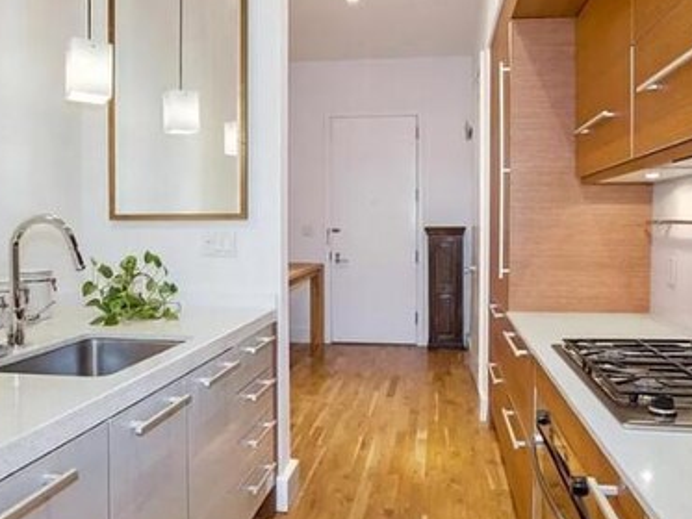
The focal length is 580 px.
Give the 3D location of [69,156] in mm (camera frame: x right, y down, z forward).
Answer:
(-1132, -426, 2393)

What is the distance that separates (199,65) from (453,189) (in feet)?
11.4

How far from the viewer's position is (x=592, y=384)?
4.32ft

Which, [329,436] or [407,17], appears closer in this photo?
[329,436]

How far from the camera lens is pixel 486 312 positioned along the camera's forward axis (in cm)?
346

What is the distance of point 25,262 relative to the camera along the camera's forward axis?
221 centimetres

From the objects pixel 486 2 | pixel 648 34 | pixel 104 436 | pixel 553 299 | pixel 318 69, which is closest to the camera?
pixel 104 436

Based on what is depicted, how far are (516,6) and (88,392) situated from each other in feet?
6.35

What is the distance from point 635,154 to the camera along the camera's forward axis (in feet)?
5.10

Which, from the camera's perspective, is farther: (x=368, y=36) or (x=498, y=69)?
(x=368, y=36)

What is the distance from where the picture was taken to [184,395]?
1536 mm

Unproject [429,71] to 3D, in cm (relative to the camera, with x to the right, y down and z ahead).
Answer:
(80, -181, 546)

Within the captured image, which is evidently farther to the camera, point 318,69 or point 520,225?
point 318,69

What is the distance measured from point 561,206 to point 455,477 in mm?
1383

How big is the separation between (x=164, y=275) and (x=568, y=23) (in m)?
1.93

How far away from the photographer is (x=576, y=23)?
87.7 inches

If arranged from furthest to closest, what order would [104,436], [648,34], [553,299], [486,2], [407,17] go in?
[407,17]
[486,2]
[553,299]
[648,34]
[104,436]

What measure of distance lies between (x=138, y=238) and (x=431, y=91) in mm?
3784

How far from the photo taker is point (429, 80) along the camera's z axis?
5.47 meters

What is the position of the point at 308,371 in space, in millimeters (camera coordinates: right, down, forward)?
(-293, 891, 4732)

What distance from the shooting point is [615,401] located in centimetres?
117

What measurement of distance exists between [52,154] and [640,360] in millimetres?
2180

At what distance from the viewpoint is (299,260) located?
227 inches
